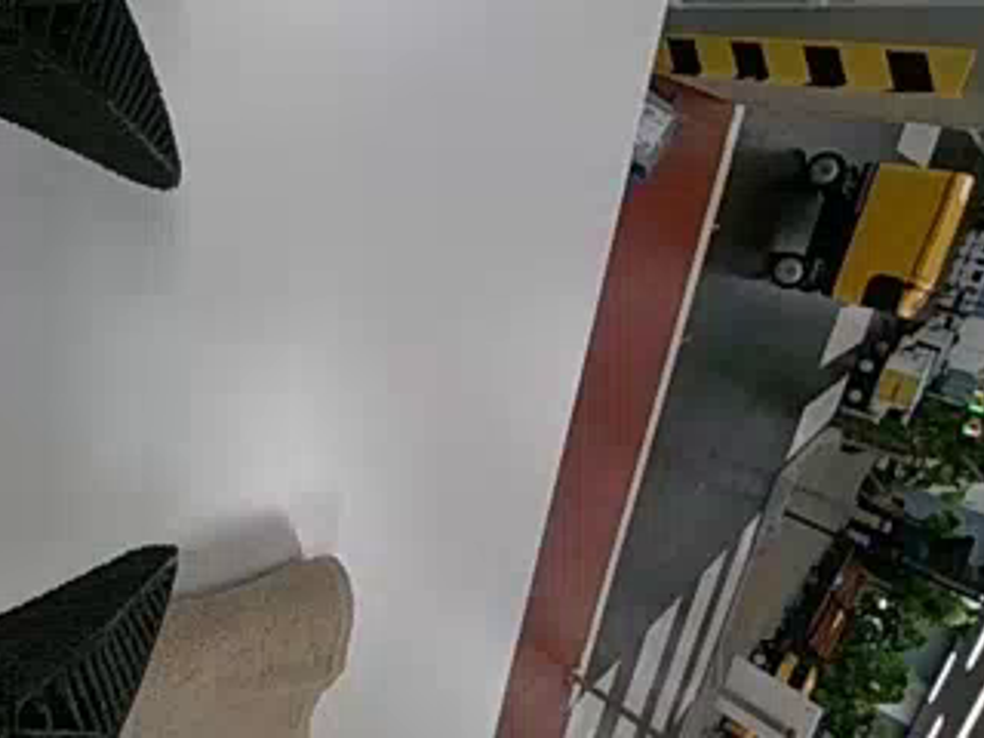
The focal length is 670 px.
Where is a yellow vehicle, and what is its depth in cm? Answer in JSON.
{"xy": [868, 238], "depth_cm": 337.4}
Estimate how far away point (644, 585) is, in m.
3.877
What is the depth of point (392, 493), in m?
0.381
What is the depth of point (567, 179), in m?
0.410
